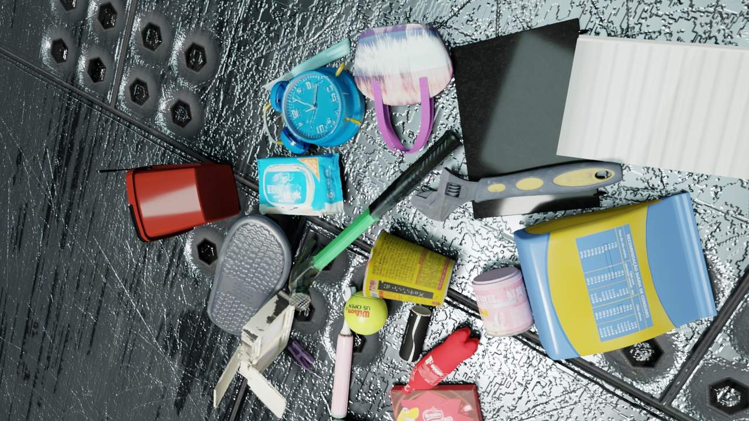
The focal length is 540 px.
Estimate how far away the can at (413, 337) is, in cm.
79.5
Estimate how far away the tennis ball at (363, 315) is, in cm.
80.3
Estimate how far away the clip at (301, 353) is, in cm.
89.5
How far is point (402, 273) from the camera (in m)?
0.70
